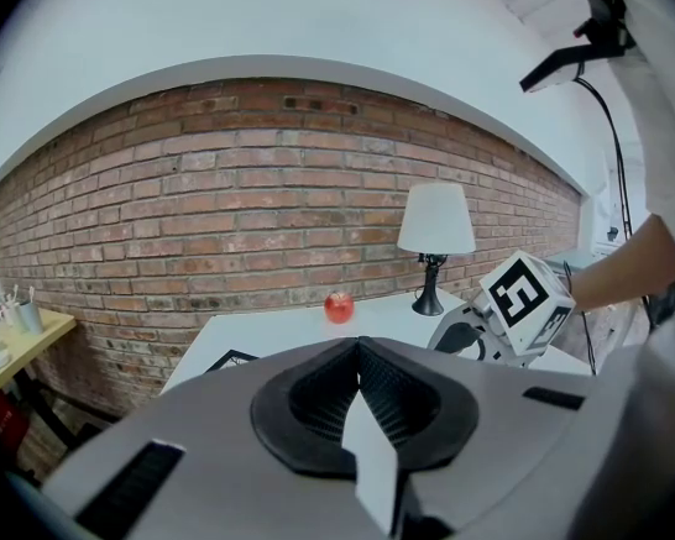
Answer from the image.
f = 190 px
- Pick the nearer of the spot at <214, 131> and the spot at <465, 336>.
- the spot at <465, 336>
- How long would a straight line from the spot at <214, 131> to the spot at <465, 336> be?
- approx. 0.720 m
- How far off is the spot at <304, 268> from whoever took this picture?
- approx. 0.549 m
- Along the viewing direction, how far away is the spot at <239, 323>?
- approx. 0.492 m
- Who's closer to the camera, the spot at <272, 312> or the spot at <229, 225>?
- the spot at <229, 225>
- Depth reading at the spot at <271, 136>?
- approx. 0.428 m
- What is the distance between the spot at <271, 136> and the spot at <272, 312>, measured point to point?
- approx. 0.503 m
